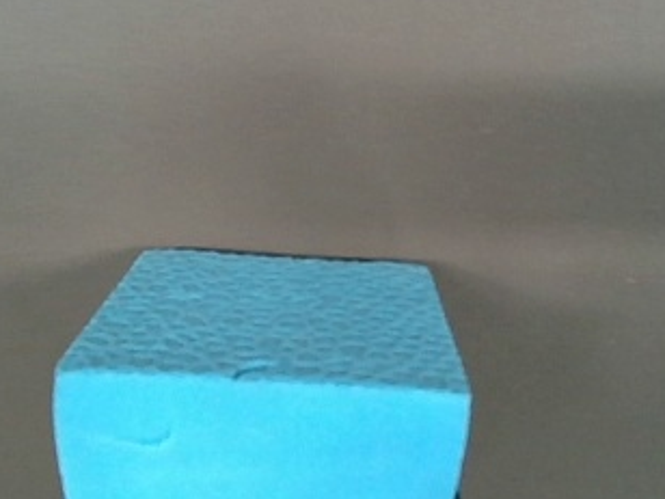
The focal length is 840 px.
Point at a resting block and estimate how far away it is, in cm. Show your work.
Pixel: (264, 411)
Edges: (63, 482), (456, 482)
Apparent size = 456 − 63 = 393 px
Real size ≈ 5.9 cm
Depth = focal length × real size ÷ apparent size = 840 × 5.9 ÷ 393 = 12.6 cm
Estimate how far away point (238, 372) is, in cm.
12.4
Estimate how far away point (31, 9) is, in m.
0.165
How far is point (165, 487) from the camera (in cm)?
12.6
